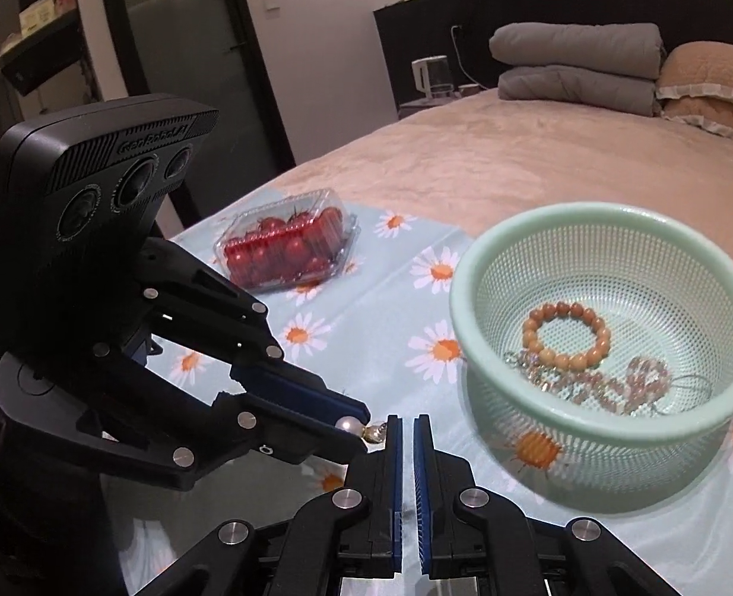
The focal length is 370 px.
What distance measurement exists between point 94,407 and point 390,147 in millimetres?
829

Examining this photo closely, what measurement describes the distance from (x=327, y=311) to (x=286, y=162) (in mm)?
1772

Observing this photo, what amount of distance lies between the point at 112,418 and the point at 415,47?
2.299 m

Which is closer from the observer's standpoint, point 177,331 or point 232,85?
point 177,331

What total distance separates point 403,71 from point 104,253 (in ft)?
7.688

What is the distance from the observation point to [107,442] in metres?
0.086

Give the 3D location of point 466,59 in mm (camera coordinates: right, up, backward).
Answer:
(481, 1265, -1570)

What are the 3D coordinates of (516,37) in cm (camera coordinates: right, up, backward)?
(50.6, 96.8, -99.5)

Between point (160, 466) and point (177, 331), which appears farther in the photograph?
point (177, 331)

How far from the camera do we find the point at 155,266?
152 mm

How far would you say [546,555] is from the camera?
5.7 cm

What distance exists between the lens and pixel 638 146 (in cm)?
55.8

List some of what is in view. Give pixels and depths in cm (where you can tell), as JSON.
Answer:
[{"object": "daisy-print cloth", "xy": [698, 511]}, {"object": "pearl earring", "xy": [355, 426], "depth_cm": 14.5}, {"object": "bed", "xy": [520, 167], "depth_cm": 52.8}]

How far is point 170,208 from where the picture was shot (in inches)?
61.45

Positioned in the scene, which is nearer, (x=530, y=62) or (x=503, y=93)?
(x=530, y=62)

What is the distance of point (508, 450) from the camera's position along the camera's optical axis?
7.75 inches

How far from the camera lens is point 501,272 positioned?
0.845 feet

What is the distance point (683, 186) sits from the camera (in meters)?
0.392
